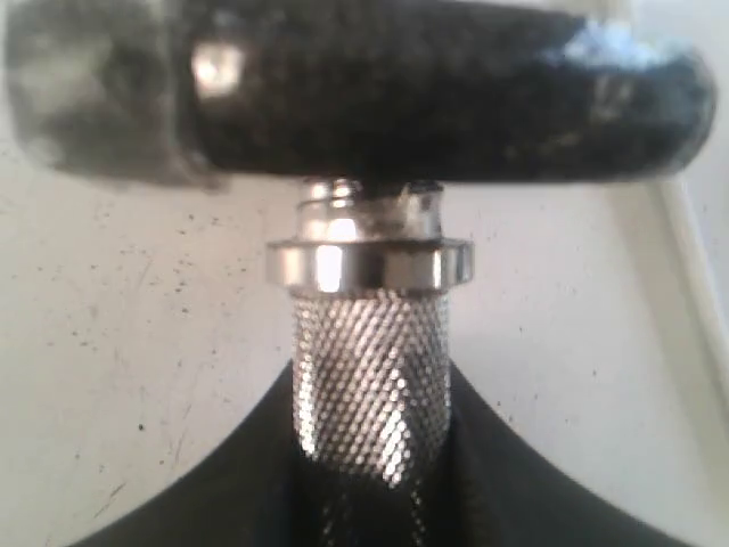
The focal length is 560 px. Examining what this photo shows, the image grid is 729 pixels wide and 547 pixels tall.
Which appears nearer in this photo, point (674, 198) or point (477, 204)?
point (477, 204)

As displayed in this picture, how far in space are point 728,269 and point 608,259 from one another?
5.6 centimetres

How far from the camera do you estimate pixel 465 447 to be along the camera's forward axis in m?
0.08

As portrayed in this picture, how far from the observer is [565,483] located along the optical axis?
69 mm

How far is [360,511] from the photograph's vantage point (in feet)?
0.27

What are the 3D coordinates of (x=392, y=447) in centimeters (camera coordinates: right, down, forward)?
(0.4, 2.8, 8.0)

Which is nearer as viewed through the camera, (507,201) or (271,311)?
(271,311)

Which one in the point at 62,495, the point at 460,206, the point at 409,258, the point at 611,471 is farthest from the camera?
the point at 611,471

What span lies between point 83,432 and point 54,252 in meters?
0.04

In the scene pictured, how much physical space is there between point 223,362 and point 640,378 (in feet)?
0.43

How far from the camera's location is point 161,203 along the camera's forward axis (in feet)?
0.38

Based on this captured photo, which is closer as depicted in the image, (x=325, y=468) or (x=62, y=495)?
(x=325, y=468)

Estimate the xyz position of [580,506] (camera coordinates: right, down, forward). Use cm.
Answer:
(2.5, 2.9, 6.4)

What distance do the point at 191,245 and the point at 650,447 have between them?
159 mm

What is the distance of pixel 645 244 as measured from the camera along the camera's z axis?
0.577 ft

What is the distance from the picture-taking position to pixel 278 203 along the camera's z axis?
127 mm

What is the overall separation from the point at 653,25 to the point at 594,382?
0.364ft

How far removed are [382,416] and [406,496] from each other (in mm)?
12

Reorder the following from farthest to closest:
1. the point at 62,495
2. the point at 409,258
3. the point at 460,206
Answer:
the point at 460,206
the point at 62,495
the point at 409,258

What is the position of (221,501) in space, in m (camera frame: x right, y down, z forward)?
(-0.016, 0.029, 0.066)

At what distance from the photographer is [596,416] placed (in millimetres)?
173

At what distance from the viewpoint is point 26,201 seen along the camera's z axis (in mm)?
106

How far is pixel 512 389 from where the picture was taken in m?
0.16
